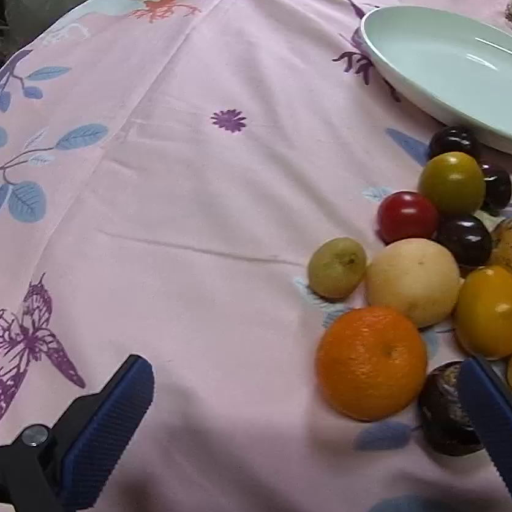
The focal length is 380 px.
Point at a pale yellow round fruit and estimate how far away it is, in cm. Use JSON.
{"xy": [414, 277], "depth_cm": 15.5}
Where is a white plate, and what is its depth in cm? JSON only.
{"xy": [462, 69], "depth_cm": 32.1}
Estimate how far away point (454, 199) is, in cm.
19.0
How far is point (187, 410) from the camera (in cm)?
13.6
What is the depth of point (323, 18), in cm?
36.8
